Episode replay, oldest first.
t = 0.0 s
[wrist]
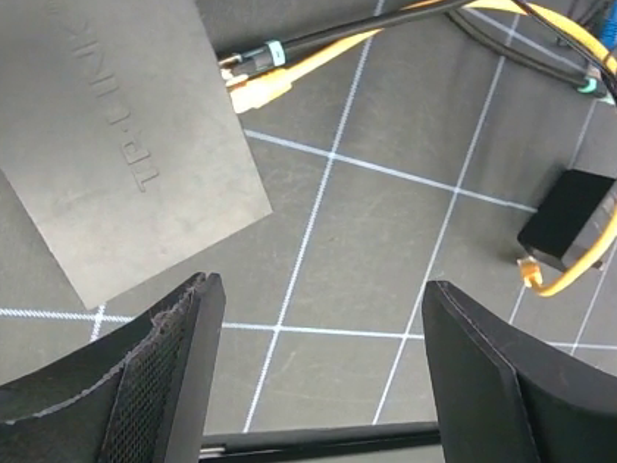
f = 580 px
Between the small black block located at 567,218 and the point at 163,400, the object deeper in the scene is the small black block located at 567,218.
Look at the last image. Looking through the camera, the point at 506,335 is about 97 millimeters away.
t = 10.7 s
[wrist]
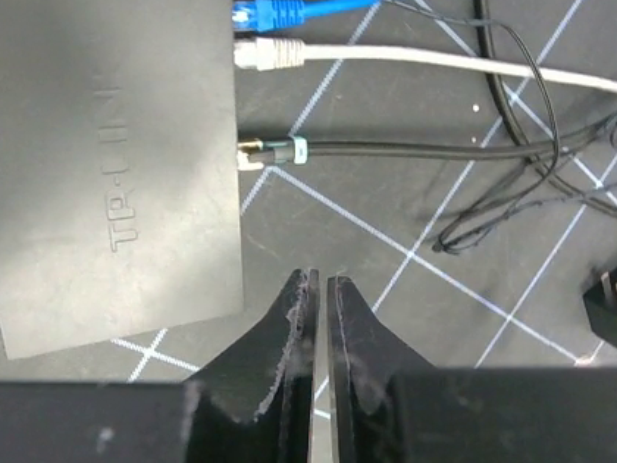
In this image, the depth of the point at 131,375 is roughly 288 millimeters.
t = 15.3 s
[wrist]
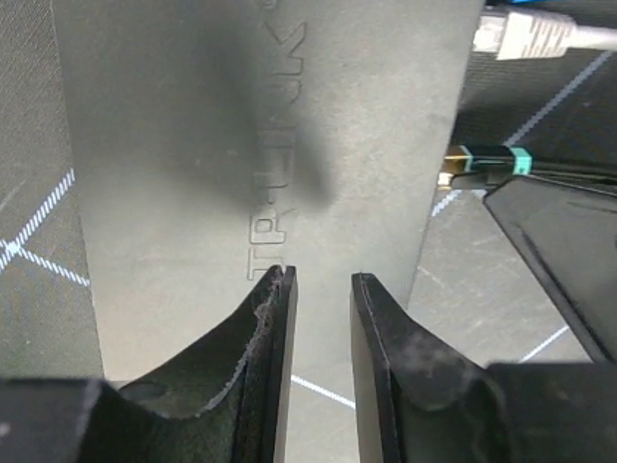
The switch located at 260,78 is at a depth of 137 millimeters.
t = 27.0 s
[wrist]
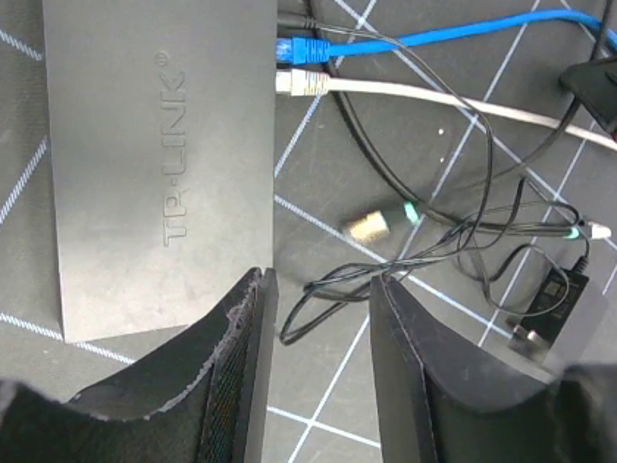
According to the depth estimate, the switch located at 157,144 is 252 millimeters from the camera.
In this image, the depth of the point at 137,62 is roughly 241 millimeters.
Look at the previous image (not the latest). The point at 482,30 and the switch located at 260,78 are 63 millimeters apart.
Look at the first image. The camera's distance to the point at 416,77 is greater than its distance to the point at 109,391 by 262 millimeters.
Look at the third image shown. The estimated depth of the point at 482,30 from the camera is 152 millimeters.
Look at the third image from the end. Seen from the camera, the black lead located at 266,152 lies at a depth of 250 millimeters.
